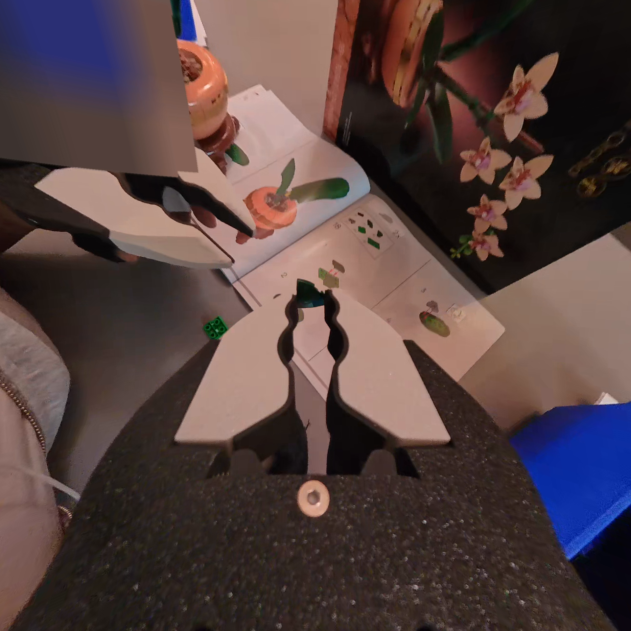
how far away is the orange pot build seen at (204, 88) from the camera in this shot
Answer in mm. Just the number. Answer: 213
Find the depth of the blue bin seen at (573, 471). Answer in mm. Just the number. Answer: 141
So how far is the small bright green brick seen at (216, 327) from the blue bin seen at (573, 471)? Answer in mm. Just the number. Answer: 248
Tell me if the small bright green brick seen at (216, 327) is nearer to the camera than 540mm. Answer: Yes.
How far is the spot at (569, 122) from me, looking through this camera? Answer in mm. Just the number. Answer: 145
